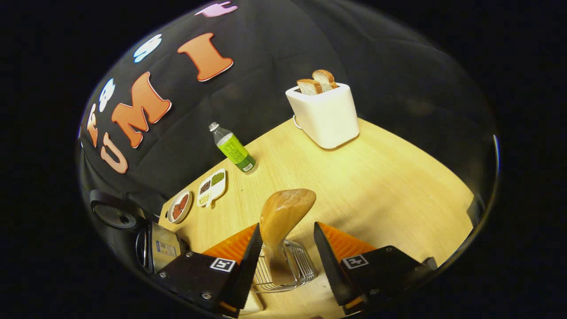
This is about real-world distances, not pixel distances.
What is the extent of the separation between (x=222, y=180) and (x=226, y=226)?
0.200 metres

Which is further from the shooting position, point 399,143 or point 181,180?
point 181,180

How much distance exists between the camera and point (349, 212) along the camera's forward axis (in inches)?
8.39

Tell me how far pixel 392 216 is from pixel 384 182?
0.079 metres

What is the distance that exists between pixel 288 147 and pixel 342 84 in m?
0.265

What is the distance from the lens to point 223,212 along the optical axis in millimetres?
362

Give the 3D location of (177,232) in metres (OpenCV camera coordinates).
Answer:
(-0.445, 0.334, 0.386)

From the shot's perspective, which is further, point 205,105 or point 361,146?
point 205,105

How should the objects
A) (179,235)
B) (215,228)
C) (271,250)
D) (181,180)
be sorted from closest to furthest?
(271,250) → (215,228) → (179,235) → (181,180)

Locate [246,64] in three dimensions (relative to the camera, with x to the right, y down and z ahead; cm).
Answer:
(-15.1, -44.3, 41.8)

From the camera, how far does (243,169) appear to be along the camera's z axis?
418mm

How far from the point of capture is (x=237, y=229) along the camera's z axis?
29.6 centimetres

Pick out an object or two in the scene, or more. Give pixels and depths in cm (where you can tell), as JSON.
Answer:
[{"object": "tabletop", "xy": [376, 177], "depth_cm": 23.1}, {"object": "wire chopstick holder", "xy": [285, 268]}]

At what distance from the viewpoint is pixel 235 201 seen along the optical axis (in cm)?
37.2

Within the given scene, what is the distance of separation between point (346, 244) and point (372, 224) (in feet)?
0.439

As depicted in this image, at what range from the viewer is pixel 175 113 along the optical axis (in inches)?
17.10

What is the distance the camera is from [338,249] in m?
0.084

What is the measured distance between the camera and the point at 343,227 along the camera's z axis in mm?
199
